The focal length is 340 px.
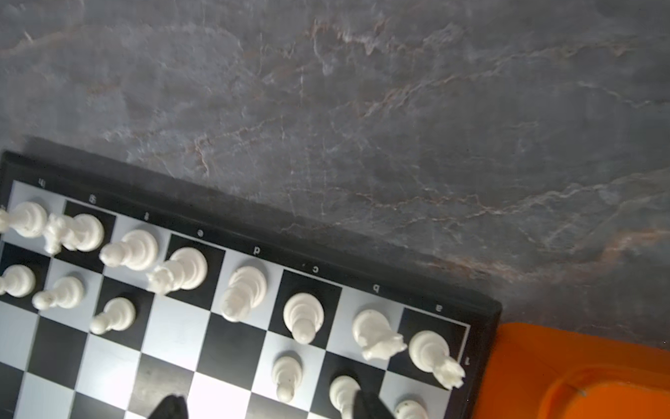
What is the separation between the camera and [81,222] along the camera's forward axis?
0.501ft

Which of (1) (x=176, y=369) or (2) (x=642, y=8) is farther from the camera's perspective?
(2) (x=642, y=8)

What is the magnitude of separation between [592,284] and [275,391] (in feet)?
0.57

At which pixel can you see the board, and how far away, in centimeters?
(179, 325), 16.4 centimeters

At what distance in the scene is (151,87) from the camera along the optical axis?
7.10 inches

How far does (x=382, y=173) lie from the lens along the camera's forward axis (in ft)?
0.63

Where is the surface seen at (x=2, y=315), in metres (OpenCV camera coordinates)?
(-0.189, 0.057, 0.155)

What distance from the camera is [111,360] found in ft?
0.53

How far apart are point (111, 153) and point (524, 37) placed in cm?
23.6

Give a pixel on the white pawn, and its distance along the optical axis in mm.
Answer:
[286, 376], 159 mm

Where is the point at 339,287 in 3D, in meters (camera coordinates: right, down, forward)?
(0.000, 0.037, 0.173)

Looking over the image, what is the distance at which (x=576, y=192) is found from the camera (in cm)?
20.3

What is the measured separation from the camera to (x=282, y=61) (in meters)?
0.19

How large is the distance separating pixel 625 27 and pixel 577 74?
3.1 cm

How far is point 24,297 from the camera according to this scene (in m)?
0.16

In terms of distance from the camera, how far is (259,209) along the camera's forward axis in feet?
0.61

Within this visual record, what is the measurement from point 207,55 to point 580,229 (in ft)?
0.72

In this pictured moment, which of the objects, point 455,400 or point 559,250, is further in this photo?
point 559,250
